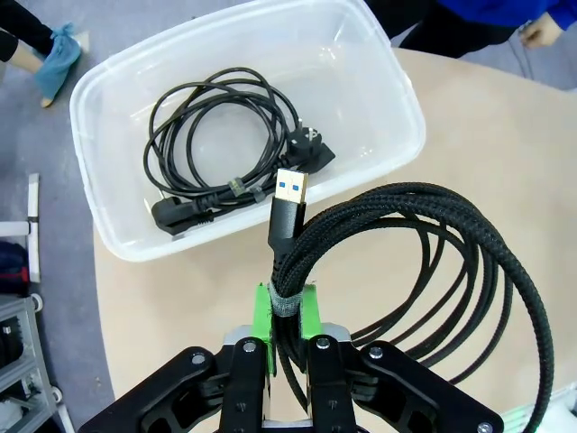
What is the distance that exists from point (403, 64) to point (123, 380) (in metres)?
0.604

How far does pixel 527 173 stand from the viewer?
42.4 cm

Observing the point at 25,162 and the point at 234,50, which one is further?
the point at 25,162

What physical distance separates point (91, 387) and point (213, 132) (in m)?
1.517

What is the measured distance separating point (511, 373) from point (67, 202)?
1.634 m

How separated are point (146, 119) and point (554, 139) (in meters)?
0.656

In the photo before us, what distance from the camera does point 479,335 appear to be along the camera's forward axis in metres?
0.420

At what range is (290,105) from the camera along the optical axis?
0.373 meters

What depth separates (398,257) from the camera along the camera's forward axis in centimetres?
41.0

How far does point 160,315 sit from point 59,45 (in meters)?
1.416

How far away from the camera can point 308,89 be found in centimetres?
39.1

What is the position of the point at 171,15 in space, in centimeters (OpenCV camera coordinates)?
(-54.2, -97.8, 125.8)

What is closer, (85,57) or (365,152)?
(365,152)

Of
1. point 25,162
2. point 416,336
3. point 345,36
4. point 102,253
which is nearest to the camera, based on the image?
point 345,36

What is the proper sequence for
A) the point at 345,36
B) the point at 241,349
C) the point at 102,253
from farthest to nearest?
the point at 102,253 > the point at 345,36 > the point at 241,349

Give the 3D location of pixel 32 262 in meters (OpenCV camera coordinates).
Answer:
(-1.192, 0.186, 1.199)

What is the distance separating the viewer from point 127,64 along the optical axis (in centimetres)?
28.6

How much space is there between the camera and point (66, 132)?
123.3cm

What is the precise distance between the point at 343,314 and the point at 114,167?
13.10 inches

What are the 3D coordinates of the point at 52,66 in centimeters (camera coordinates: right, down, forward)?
(-104.5, -70.1, 106.8)

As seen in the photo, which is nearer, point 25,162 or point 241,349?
point 241,349

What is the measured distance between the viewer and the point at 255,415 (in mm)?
77

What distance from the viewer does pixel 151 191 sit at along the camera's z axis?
1.236 ft
